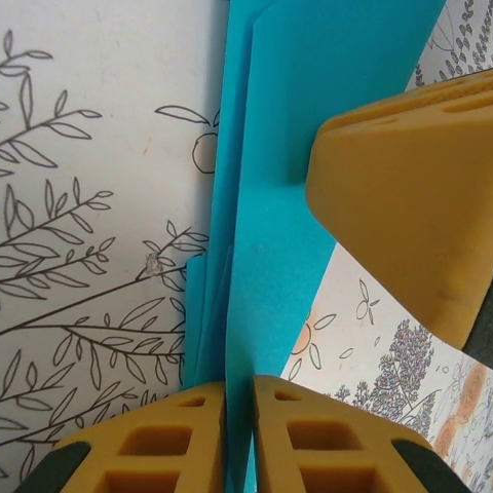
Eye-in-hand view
The forward distance from the fingertips along the gripper's axis to the blue paper located at x=328, y=57 is 2.7 cm.
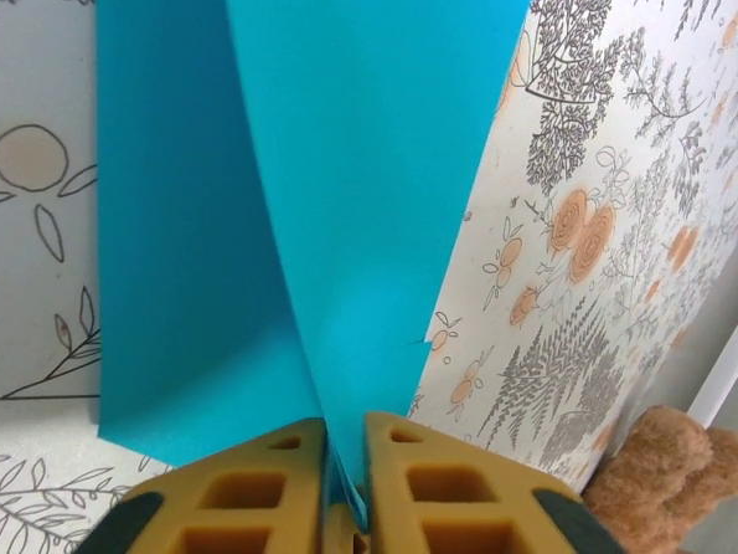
The forward distance from the fingertips along the gripper's axis to the turquoise paper located at x=370, y=63 is 3.4 cm.
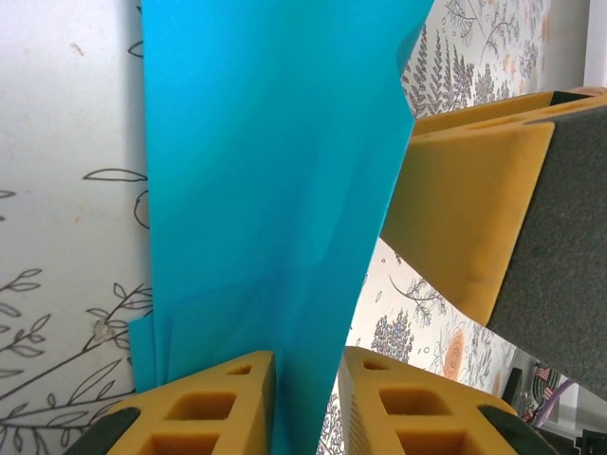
The forward distance from the fingertips along the gripper's axis to the blue paper located at x=279, y=118 is 2.1 cm.
